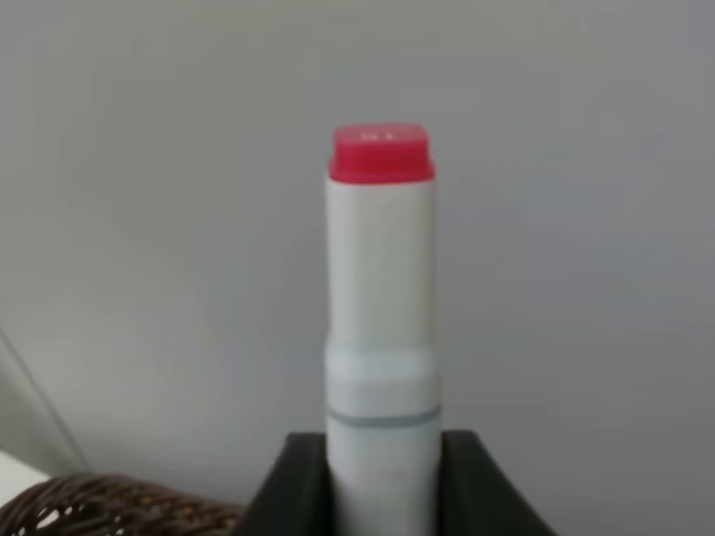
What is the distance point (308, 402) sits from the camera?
39.1 centimetres

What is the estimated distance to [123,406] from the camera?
450mm

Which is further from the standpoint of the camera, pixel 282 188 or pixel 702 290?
pixel 282 188

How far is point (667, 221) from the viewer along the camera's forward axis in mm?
262

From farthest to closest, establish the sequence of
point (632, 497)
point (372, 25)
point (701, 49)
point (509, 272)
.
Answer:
point (632, 497) → point (509, 272) → point (372, 25) → point (701, 49)

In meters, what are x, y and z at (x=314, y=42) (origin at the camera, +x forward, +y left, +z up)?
(0.270, 0.015, 0.079)

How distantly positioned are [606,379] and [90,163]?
243 mm

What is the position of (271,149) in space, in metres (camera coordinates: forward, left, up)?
(0.304, 0.034, 0.047)

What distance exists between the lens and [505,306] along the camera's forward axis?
31.0cm

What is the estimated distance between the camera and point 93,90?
319 millimetres

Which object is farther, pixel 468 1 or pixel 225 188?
pixel 225 188

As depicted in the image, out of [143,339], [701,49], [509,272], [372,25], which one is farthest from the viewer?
[143,339]

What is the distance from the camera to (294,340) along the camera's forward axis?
1.204 ft

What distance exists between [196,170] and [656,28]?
0.611 feet

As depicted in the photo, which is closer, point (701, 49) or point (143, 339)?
point (701, 49)

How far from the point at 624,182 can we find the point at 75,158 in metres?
0.23

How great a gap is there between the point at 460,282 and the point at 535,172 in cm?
6.2

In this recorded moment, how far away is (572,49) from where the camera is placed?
0.786ft

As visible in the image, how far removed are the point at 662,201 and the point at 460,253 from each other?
7.8 centimetres

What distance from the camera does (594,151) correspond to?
0.842 feet

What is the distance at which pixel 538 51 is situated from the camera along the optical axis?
24.4cm

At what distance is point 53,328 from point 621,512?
12.29 inches

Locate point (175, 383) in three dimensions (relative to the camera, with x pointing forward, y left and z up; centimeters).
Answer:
(42.1, 10.1, -6.4)
